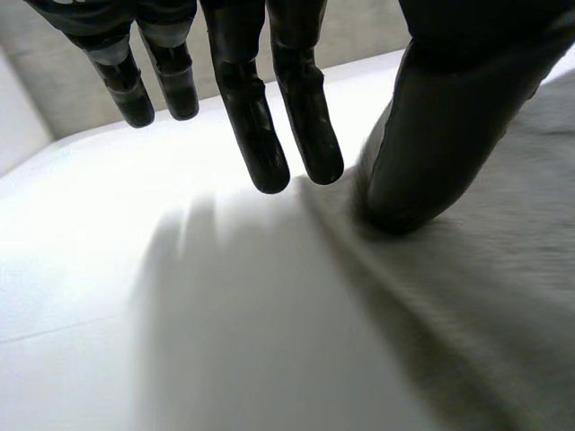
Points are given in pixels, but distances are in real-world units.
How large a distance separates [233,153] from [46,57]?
17.85 inches

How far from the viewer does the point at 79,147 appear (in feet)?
1.67

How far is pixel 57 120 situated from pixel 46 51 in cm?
11.1

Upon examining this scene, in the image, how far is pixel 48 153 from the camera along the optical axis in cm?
52.2

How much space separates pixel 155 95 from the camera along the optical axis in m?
0.62

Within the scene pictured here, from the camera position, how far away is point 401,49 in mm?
637

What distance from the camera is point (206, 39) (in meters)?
0.59

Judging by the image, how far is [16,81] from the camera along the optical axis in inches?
22.10

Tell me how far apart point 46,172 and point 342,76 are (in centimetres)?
43.1

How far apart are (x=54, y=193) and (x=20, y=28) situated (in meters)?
0.38

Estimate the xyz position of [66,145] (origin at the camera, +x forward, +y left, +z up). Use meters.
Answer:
(0.544, 0.344, 0.113)

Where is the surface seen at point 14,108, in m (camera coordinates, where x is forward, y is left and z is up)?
(0.536, 0.420, 0.170)

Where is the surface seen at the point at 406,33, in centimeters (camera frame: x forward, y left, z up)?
(62.8, -21.2, 33.2)

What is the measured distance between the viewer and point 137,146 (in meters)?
0.44

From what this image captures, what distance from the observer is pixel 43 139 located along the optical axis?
1.917 feet

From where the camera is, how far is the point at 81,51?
57.2 centimetres
